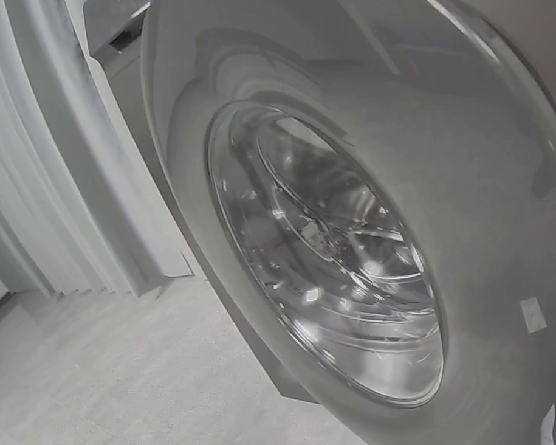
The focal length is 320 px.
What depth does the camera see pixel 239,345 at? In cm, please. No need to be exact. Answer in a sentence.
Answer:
The depth of pixel 239,345 is 95 cm.
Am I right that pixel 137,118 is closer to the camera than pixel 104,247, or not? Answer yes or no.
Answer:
Yes.
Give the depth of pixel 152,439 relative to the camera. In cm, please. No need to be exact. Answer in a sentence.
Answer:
The distance from the camera to pixel 152,439 comes out to 72 cm.
